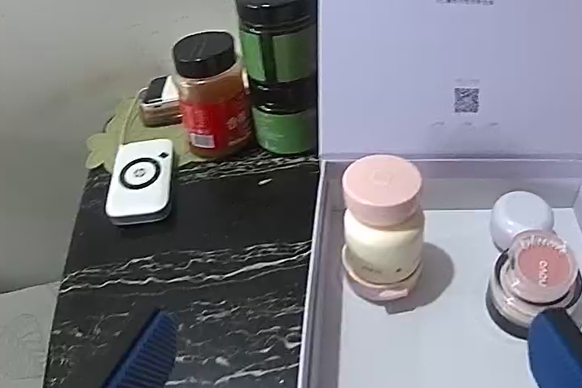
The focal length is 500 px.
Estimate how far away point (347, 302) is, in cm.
35.1
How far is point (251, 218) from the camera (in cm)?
42.1
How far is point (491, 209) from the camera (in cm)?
41.6
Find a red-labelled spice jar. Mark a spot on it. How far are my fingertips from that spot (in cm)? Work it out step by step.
Where the fingertips would meet: at (353, 299), depth: about 13.1 cm
Red-labelled spice jar: at (209, 75), depth: about 42.3 cm
Ahead = object depth - fingertip depth = 42.3 - 13.1 = 29.2 cm
Right of the fingertips: about -12.7 cm
Down from the fingertips: about -11.8 cm
Straight-line distance = sqrt(ahead^2 + right^2 + down^2) = sqrt(29.2^2 + (-12.7)^2 + (-11.8)^2) = 34.0 cm
